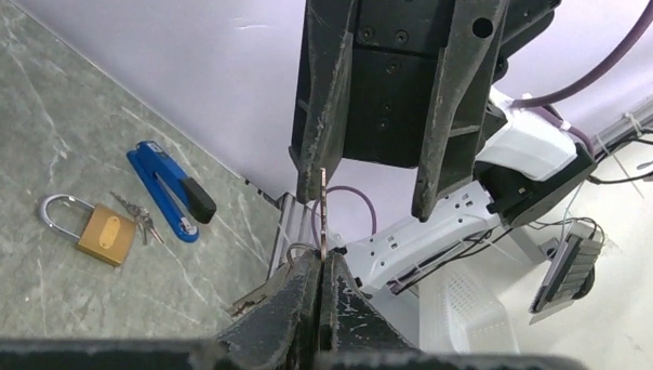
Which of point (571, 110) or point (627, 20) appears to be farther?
point (571, 110)

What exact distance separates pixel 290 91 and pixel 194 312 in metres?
0.394

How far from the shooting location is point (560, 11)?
689 millimetres

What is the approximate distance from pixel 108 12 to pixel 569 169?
690 millimetres

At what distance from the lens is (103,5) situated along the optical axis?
0.732m

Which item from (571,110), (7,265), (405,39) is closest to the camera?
(405,39)

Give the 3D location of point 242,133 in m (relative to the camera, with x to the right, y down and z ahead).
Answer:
(-0.147, -0.090, 0.838)

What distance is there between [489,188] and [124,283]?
43.0 centimetres

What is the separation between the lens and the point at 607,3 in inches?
26.83

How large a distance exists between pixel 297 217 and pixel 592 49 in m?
0.568

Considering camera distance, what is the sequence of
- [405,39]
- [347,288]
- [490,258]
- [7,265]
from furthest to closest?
[490,258] > [7,265] > [405,39] > [347,288]

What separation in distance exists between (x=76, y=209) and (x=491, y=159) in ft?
1.510

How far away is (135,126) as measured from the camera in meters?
0.713

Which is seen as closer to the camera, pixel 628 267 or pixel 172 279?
pixel 172 279

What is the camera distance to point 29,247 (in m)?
0.479

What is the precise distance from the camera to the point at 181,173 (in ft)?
2.116

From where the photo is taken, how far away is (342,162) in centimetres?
86.7

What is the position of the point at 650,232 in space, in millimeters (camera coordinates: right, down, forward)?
(855, 124, 1185)

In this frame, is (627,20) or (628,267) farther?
(628,267)

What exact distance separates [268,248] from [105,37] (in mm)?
422

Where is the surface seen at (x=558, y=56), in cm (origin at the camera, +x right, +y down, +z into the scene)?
(36.6, -20.2, 72.7)

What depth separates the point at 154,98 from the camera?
2.660ft

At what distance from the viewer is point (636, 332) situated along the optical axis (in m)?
1.441
